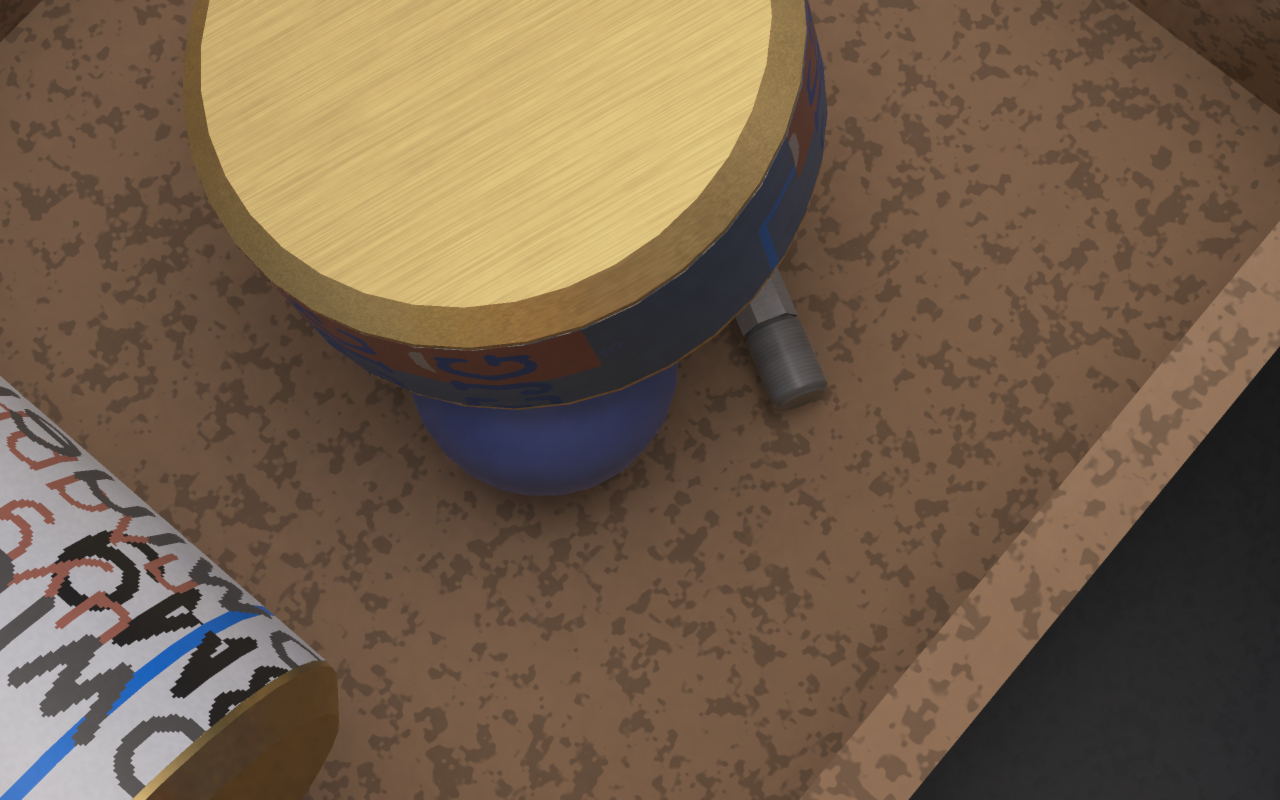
Depth order question: does the surface at (853, 612) come after the surface at (627, 23) going away from the camera? yes
Depth order question: does the surface at (448, 533) come after the surface at (1275, 324) going away from the camera? yes
Depth order question: does the surface at (1098, 297) come after the surface at (521, 312) going away from the camera? yes
Estimate the camera's range to the surface at (1270, 215). 0.380 m
Distance, the surface at (853, 612) to the surface at (448, 533)? 0.064 m
Next, the distance between the surface at (1270, 215) and the surface at (1098, 297). 0.032 m
Say how far the surface at (1275, 324) is from the surface at (521, 312). 0.096 m
